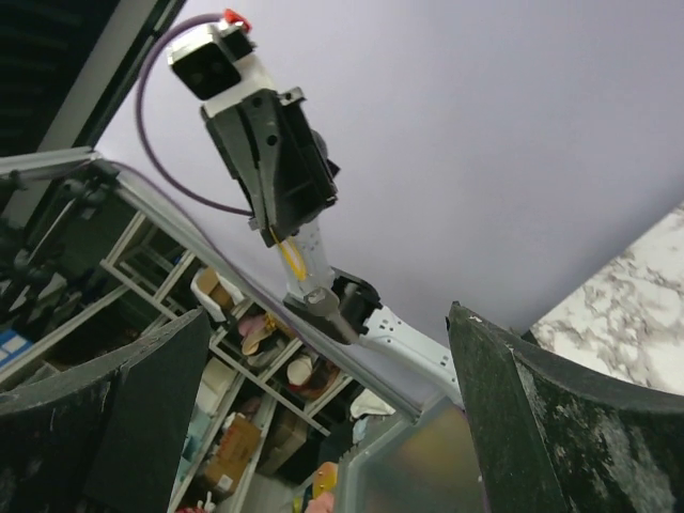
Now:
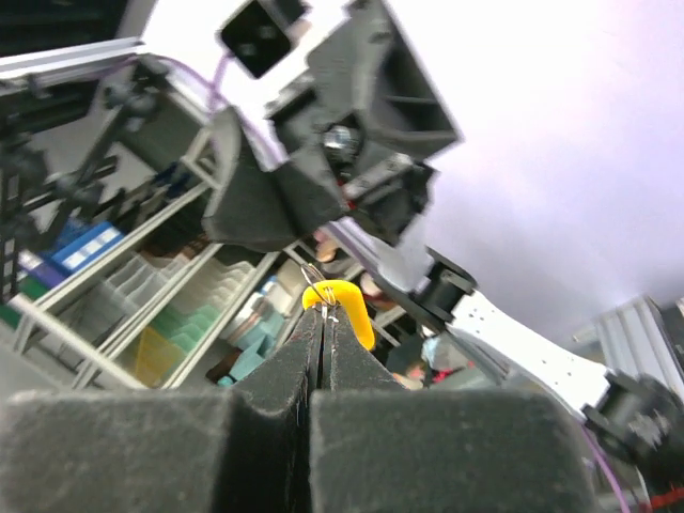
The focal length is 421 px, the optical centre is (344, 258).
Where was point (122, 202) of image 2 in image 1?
[31, 310]
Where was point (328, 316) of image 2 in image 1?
moved
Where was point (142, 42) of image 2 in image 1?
[95, 150]
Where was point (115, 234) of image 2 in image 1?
[23, 343]
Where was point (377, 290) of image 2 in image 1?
[305, 377]
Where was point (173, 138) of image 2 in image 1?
[90, 244]
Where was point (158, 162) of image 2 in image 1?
[72, 271]
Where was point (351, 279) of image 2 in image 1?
[276, 371]
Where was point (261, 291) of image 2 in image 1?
hidden
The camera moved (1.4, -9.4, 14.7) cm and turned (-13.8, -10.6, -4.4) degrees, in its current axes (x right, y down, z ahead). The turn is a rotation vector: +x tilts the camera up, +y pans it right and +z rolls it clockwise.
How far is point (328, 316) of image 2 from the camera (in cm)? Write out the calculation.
Match in image 1: it moved, so can't triangulate
Depth ≈ 13.3 cm
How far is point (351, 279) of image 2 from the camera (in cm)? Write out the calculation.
Match in image 1: (276, 371)
Lens distortion: small
With the camera's turn undone = (276, 371) rotated by (13.8, 10.6, 4.4) degrees = (351, 264)
Parallax in y = 264 − 279 = -15 px
Pixels from centre = 264 − 258 = 6 px
Depth = (focal length × move down − pixels from centre × move ahead) / parallax = (421 × (-9.4) − 6 × 14.7) / (-15) = (-3957.4 − 88.2) / (-15) = -4045.6 / (-15) = 269.7 cm
